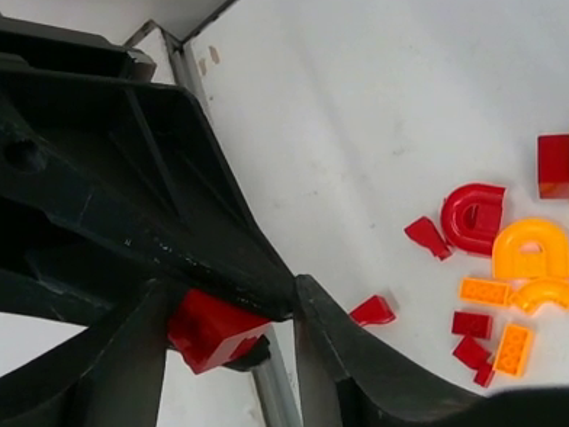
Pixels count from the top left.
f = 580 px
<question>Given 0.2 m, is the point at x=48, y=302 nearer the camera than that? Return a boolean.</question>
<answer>True</answer>
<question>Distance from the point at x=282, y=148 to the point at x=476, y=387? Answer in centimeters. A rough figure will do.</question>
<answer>27 cm</answer>
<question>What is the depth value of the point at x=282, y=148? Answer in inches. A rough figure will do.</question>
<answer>21 in</answer>
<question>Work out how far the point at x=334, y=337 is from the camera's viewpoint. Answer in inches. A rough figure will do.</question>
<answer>4 in</answer>
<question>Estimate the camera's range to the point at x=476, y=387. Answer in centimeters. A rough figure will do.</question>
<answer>39 cm</answer>
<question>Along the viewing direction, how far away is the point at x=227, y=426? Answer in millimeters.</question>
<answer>486 mm</answer>
